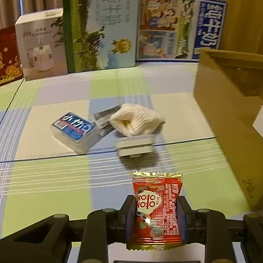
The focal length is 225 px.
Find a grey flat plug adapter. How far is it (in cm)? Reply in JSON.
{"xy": [135, 146], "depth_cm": 35.3}
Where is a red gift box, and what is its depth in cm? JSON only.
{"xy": [2, 56], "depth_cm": 48.3}
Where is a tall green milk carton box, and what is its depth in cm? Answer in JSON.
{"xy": [102, 23], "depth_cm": 52.4}
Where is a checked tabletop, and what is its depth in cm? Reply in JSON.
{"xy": [22, 184], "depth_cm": 32.8}
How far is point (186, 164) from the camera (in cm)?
39.6
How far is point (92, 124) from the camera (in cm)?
40.3
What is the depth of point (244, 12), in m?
0.716
